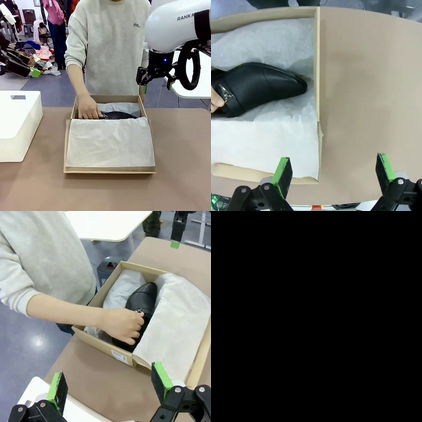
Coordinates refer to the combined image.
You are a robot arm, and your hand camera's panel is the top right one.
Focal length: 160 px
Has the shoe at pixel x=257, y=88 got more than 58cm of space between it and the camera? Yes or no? No
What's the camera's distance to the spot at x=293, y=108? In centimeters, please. 29.1cm
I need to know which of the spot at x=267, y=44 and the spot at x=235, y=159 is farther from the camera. The spot at x=235, y=159
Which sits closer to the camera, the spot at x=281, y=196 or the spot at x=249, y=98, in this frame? The spot at x=281, y=196
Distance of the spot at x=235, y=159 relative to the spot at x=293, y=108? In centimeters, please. 25.1cm
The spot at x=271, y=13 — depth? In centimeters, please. 25.6cm
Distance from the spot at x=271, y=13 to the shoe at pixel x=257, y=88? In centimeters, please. 14.8cm
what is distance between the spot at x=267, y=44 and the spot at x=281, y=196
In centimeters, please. 27.9cm
